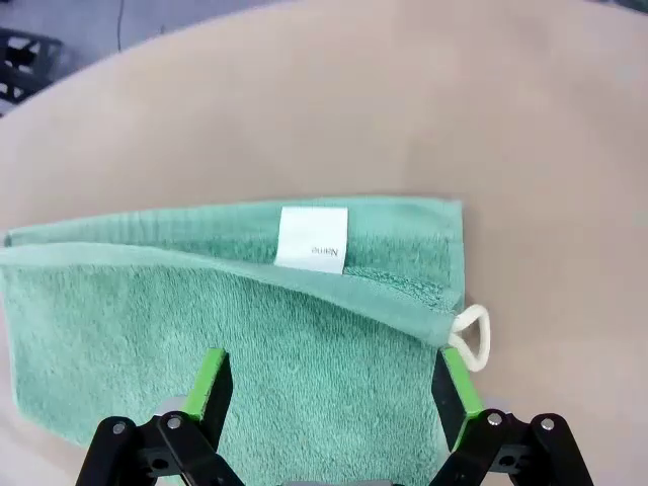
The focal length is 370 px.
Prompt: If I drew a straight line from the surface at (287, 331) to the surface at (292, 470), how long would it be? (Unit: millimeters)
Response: roughly 84 millimeters

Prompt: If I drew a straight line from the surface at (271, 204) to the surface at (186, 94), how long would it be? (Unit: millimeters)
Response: roughly 84 millimeters

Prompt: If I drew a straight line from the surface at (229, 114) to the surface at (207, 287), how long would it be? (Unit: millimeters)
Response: roughly 91 millimeters

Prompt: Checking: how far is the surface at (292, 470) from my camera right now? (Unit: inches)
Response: roughly 7 inches

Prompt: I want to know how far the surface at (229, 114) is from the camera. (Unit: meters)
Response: roughly 0.18 meters

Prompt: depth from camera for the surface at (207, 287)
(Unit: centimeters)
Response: roughly 18 centimeters

